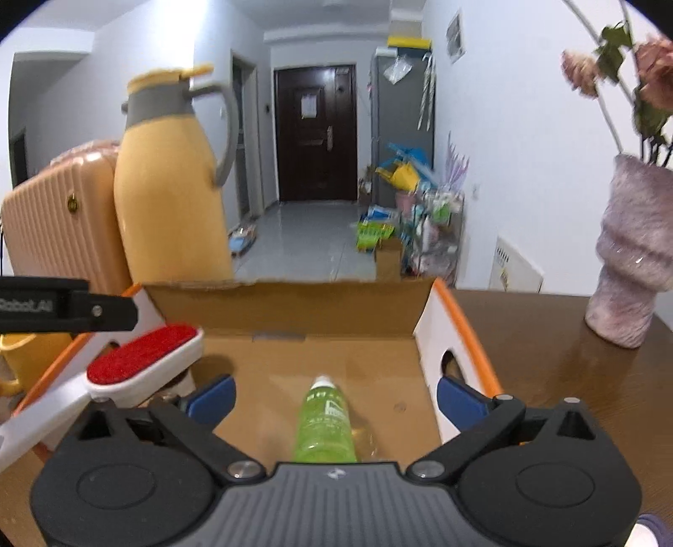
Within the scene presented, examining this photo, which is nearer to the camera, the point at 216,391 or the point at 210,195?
the point at 216,391

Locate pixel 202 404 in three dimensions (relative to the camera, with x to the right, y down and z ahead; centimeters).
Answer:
(-4.8, 3.6, 9.9)

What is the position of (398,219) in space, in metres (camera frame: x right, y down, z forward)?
(0.514, -0.706, 2.539)

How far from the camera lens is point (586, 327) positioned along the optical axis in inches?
13.08

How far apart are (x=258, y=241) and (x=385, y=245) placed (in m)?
1.594

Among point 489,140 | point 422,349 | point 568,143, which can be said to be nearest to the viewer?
point 422,349

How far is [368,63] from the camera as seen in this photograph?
11.149ft

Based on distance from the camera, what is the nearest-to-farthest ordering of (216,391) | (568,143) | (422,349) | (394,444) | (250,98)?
(216,391) → (394,444) → (422,349) → (568,143) → (250,98)

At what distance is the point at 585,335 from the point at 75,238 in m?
0.688

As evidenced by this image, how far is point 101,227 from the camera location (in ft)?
0.986

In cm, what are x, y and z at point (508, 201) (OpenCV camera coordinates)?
(71.7, -43.0, 112.3)

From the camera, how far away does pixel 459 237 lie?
1810mm

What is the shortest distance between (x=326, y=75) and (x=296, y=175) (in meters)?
1.594

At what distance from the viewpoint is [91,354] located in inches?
8.59

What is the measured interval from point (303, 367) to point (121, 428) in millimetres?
234

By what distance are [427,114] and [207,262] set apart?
2.711m

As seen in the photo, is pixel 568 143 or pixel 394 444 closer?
pixel 394 444

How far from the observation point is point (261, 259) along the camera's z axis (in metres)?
2.739

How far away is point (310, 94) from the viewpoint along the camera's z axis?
372.9 centimetres

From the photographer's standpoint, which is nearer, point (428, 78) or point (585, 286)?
point (585, 286)

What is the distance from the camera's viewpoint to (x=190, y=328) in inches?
10.29

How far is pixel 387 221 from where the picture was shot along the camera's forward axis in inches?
100.76

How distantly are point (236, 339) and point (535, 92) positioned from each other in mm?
1202
